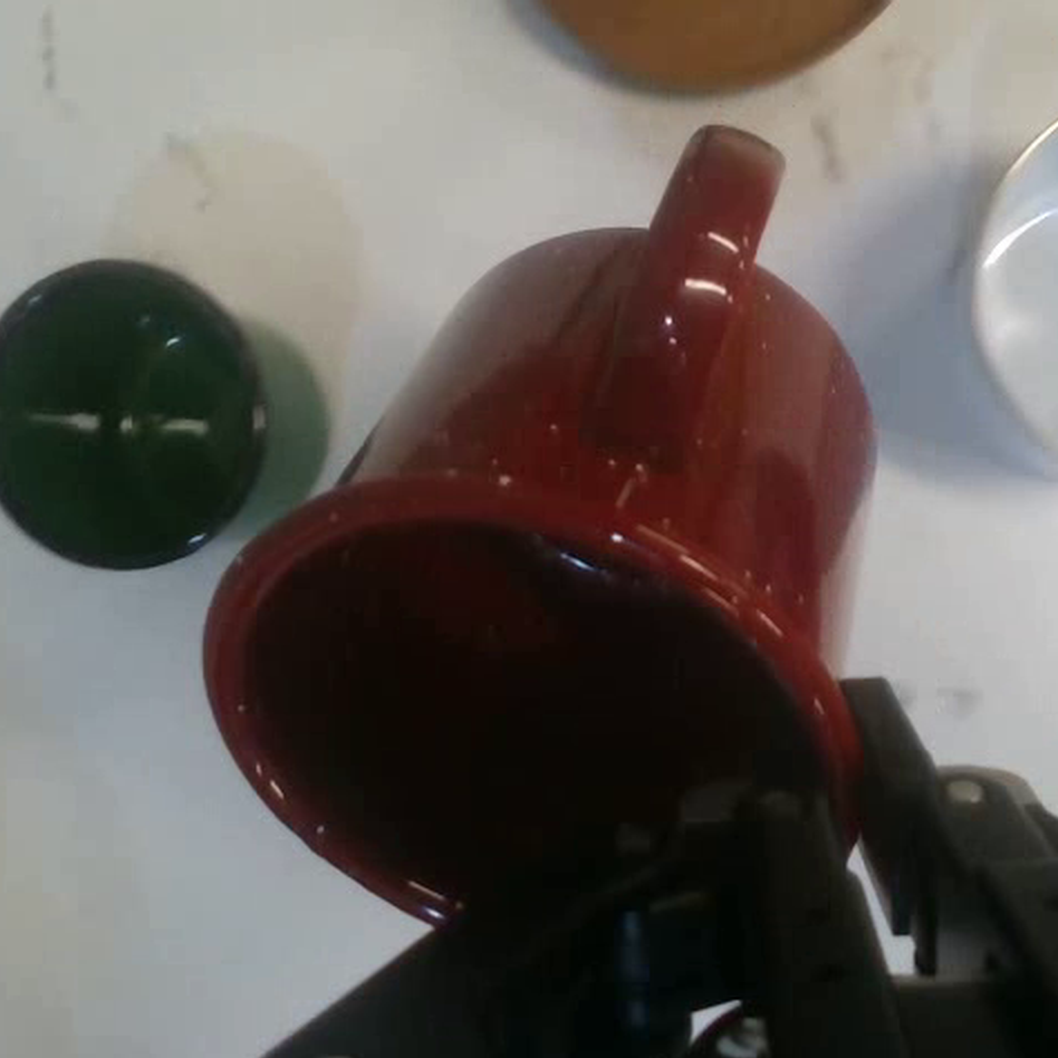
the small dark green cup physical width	87 millimetres.
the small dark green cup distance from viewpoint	435 millimetres.
